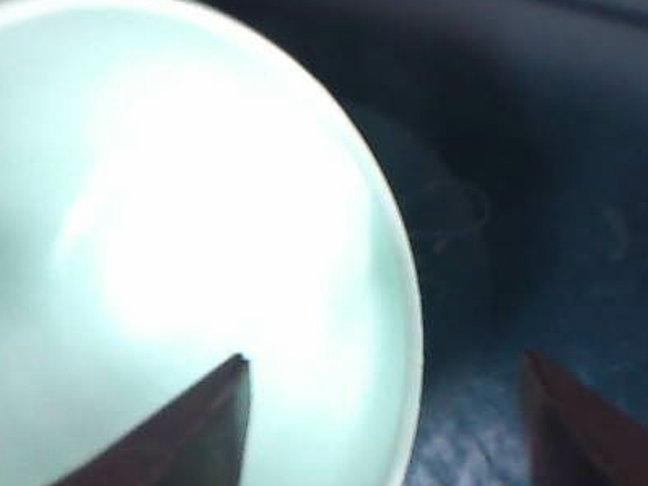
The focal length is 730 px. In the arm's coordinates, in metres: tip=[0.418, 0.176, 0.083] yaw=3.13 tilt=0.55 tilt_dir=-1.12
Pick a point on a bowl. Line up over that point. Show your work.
Bowl: pixel (91, 251)
Going straight down, the gripper lands at: (392, 373)
Error right in the image ≈ -0.080 m
Error up in the image ≈ 0.022 m
Image right, in the arm's axes = (cos(yaw), sin(yaw)) = (cos(3.13), sin(3.13)) = (-1.000, 0.012)
Image up, in the arm's axes = (-sin(yaw), cos(yaw)) = (-0.012, -1.000)
Move = error right * image right + error up * image up = -0.080 * (-1.000, 0.012) + 0.022 * (-0.012, -1.000) = (0.080, -0.023) m
New position = tip + move = (0.418, 0.176) + (0.080, -0.023) = (0.498, 0.153) m
Length of the move = sqrt(0.080^2 + (-0.023)^2) = 0.083 m
Lined up before the move (within 0.02 m)? 0.083 >= 0.02, so no
